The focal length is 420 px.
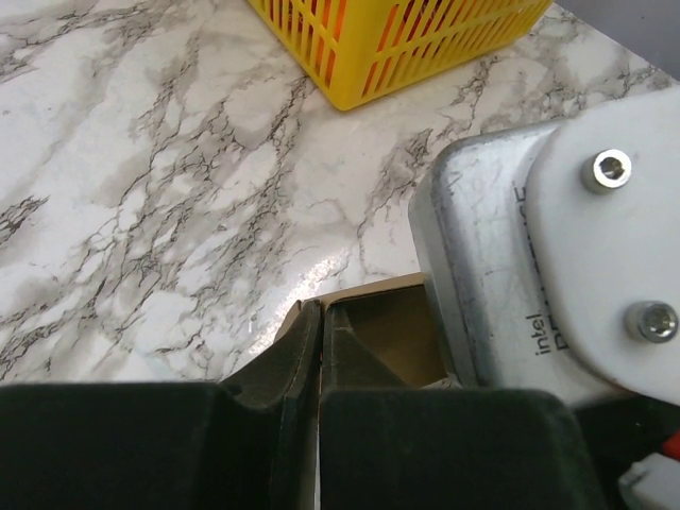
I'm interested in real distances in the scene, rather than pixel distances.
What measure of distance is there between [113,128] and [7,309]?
0.485 feet

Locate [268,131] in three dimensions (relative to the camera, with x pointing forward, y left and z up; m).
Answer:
(0.340, 0.061, 0.105)

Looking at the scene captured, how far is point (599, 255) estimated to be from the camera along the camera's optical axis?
0.053 meters

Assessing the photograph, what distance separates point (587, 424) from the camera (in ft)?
0.182

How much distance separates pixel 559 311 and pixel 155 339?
0.254m

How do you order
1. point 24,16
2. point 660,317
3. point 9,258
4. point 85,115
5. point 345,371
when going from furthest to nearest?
point 24,16 → point 85,115 → point 9,258 → point 345,371 → point 660,317

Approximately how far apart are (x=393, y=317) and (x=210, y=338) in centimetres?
13.4

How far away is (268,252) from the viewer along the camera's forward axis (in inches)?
11.69

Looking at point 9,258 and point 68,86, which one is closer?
point 9,258

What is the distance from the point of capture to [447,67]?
0.399m

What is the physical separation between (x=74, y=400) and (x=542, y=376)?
53 mm

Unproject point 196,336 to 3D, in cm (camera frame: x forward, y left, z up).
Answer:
(26.4, 9.3, -4.8)

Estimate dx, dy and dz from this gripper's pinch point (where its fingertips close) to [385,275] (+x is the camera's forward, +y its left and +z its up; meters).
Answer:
(0.159, -0.038, 0.007)

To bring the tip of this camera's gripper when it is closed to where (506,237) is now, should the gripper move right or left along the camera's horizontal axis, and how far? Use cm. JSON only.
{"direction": "right", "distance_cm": 2.9}

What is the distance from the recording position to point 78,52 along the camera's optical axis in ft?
1.097

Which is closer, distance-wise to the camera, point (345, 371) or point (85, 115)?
point (345, 371)

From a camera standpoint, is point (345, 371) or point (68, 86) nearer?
point (345, 371)

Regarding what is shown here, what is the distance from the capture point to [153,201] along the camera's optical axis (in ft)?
0.968

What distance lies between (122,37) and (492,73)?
35.0 cm

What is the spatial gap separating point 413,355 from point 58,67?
1.153 feet

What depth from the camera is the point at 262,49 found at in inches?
14.80

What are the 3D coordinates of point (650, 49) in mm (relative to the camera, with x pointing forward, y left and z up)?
(500, -373, 255)

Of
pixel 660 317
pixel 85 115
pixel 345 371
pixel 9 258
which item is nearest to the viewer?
pixel 660 317

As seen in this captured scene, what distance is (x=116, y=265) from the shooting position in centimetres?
27.2

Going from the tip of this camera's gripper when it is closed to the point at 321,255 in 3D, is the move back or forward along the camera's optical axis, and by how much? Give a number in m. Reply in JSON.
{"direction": "forward", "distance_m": 0.155}

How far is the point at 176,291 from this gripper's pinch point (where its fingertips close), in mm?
161

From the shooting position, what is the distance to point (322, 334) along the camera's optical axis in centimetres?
11.5
